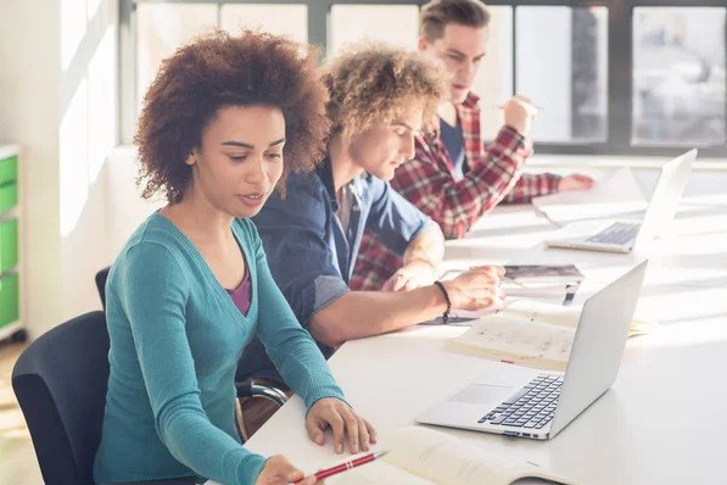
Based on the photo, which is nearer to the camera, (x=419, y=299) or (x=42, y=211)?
(x=419, y=299)

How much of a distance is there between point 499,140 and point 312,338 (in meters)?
1.44

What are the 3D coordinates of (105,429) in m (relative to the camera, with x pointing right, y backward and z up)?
(-0.41, -1.75, -0.30)

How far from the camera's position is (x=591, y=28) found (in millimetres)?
13131

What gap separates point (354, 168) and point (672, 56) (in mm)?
6276

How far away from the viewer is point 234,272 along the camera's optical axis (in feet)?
5.98

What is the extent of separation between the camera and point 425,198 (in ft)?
10.3

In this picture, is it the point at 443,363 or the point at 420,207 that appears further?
the point at 420,207

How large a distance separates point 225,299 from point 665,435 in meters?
0.71

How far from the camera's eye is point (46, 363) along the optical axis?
165cm

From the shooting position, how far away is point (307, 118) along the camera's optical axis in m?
1.90

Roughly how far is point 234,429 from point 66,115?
2.82 metres

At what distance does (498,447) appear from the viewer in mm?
1530

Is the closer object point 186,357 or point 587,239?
point 186,357

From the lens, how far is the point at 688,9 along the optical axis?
473 centimetres

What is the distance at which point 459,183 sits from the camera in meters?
3.19

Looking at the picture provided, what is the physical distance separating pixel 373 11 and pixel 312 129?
702 cm

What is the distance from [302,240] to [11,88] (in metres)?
2.63

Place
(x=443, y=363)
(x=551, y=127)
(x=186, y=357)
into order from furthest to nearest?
(x=551, y=127)
(x=443, y=363)
(x=186, y=357)

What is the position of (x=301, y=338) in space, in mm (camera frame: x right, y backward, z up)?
(-106, -1858, -163)

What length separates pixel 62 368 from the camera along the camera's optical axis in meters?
1.70

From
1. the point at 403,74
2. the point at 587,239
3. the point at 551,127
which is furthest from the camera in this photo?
the point at 551,127

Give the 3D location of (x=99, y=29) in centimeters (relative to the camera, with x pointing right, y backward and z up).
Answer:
(-114, -470, 91)
